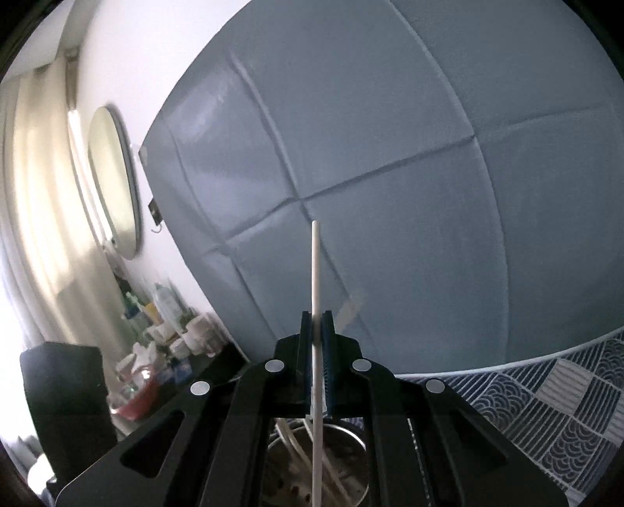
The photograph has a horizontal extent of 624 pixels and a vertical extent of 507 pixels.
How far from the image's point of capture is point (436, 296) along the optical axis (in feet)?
0.840

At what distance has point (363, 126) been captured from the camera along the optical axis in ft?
0.692

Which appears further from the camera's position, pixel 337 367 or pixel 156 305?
pixel 156 305

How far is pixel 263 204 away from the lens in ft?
1.051

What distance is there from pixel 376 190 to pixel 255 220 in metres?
0.184

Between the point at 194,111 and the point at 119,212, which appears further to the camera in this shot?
the point at 119,212

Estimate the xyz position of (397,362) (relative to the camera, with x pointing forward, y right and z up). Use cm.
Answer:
(34.0, 13.8, -16.4)

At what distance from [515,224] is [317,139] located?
0.230m

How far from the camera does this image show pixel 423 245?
0.778 ft

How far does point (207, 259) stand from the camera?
18.18 inches

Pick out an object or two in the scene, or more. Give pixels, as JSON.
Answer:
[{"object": "round mirror", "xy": [113, 183]}, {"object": "metal cup", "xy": [351, 460]}]

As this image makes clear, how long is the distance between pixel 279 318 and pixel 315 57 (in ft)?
1.328

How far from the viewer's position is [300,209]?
0.293m

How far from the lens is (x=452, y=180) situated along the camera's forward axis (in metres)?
0.192

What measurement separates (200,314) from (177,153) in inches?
17.10

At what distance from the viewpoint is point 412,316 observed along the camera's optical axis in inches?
11.28

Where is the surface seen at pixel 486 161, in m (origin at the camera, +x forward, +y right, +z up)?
(0.165, 0.164, 0.092)

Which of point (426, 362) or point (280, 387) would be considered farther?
point (426, 362)
